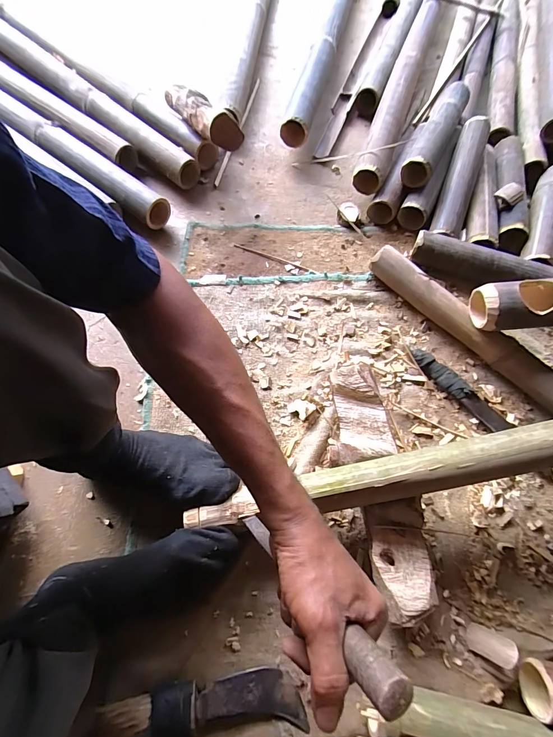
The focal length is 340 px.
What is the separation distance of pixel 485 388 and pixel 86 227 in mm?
588

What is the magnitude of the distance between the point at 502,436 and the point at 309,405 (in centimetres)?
25.7

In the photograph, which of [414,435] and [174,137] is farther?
[174,137]

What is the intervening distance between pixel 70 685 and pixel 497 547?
50.7 cm

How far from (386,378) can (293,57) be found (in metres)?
0.903

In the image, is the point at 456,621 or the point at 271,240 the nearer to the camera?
the point at 456,621

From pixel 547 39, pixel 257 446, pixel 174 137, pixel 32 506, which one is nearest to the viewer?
pixel 257 446

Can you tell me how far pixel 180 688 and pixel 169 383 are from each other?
0.369 m

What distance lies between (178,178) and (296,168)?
10.06 inches

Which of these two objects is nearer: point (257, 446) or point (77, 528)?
point (257, 446)

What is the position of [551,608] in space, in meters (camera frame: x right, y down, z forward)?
(0.353, 0.308, 0.434)

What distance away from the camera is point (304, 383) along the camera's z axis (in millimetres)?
559

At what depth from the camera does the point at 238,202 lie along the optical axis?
0.705 m

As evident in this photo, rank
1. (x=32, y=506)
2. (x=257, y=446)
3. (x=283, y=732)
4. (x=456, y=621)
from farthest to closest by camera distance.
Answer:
(x=32, y=506), (x=456, y=621), (x=283, y=732), (x=257, y=446)

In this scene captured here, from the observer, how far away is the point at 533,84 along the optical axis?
76.7 cm

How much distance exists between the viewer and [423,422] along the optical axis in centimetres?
53.6

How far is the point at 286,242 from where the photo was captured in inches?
26.17

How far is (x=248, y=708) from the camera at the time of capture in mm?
394

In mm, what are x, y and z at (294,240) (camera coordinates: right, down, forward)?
(35, -253, 667)

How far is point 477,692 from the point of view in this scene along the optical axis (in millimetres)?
403

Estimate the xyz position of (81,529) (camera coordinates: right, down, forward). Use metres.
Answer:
(-0.274, 0.227, 0.474)

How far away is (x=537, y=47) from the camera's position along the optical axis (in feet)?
2.607

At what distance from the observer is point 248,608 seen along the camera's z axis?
44.3 cm
